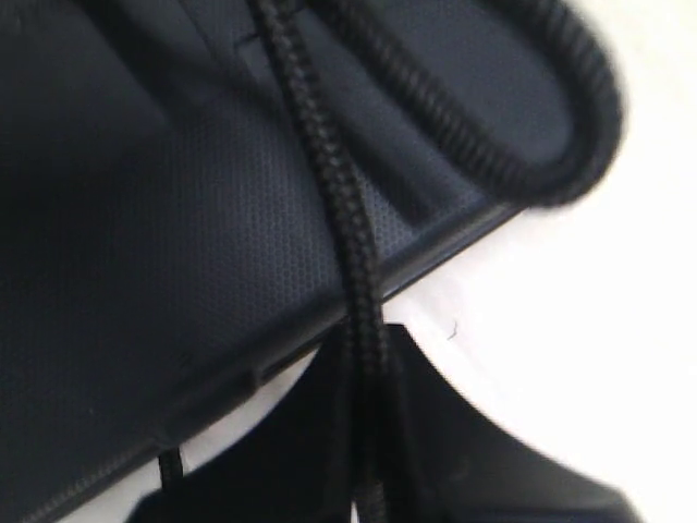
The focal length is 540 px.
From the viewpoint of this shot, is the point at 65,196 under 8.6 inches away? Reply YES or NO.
YES
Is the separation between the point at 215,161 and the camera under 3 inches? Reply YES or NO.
NO
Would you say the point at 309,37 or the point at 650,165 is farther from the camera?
the point at 650,165
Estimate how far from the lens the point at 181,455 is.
approx. 7.3 inches
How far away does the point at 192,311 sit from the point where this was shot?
approx. 5.2 inches
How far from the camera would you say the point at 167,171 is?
approx. 5.4 inches
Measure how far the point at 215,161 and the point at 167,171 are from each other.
approx. 0.5 inches
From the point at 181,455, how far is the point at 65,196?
approx. 3.9 inches
